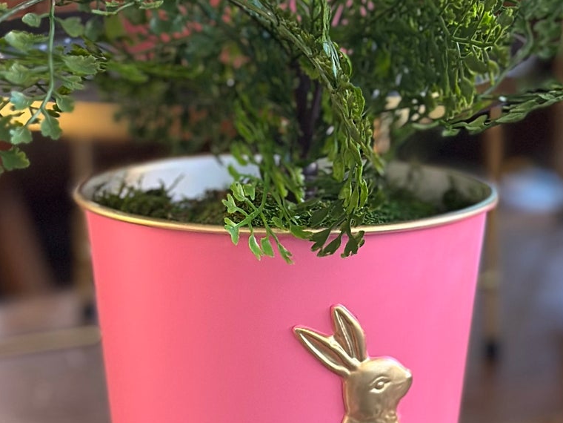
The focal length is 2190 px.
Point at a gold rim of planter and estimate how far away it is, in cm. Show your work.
Position in the image: (287, 234)
Opposite edges: (76, 200), (490, 208)
Size in pixels = √((490 − 76)² + (208 − 200)²) = 414 px
True size ≈ 14.9 cm
Depth = focal length × true size / size in pixels = 2190 × 14.9 / 414 = 78.8 cm
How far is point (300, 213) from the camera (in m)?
0.739
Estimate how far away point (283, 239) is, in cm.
75.0
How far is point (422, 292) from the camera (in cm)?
77.4
